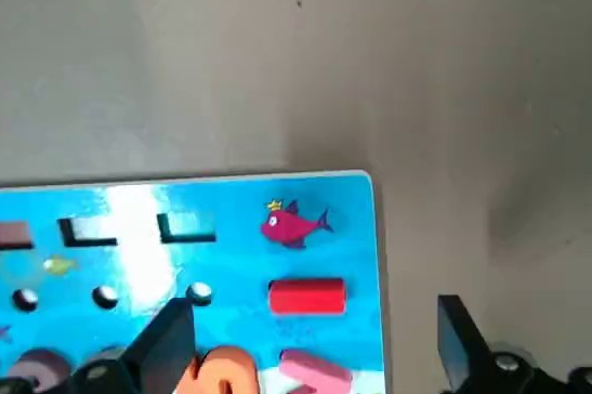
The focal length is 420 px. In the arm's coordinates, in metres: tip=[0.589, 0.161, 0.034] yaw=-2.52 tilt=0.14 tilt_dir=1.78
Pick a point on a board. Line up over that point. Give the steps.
Board: at (210, 205)
Spot straight below the gripper: (326, 262)
Gap right in the picture ≈ -0.049 m
Gap up in the picture ≈ 0.026 m
Picture right, in the arm's axes = (cos(yaw), sin(yaw)) = (cos(-2.52), sin(-2.52)) = (-0.813, -0.582)
Picture up, in the arm's axes = (-sin(yaw), cos(yaw)) = (0.582, -0.813)
Move = gap right × picture right + gap up × picture up = -0.049 × (-0.813, -0.582) + 0.026 × (0.582, -0.813) = (0.055, 0.007) m
New position = tip + move = (0.589, 0.161) + (0.055, 0.007) = (0.644, 0.168) m
Length of the move = √(0.055² + 0.007²) = 0.055 m
Lined up before moving (within 0.02 m)? 0.055 ≥ 0.02, so no
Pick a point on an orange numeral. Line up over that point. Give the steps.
Orange numeral: at (210, 379)
Spot straight below the gripper: (326, 262)
Gap right in the picture ≈ -0.054 m
Gap up in the picture ≈ -0.058 m
Picture right, in the arm's axes = (cos(yaw), sin(yaw)) = (cos(-2.52), sin(-2.52)) = (-0.813, -0.582)
Picture up, in the arm's axes = (-sin(yaw), cos(yaw)) = (0.582, -0.813)
Move = gap right × picture right + gap up × picture up = -0.054 × (-0.813, -0.582) + (-0.058) × (0.582, -0.813) = (0.010, 0.079) m
New position = tip + move = (0.589, 0.161) + (0.010, 0.079) = (0.599, 0.240) m
Length of the move = √(0.010² + 0.079²) = 0.080 m
Lined up before moving (within 0.02 m)? 0.080 ≥ 0.02, so no
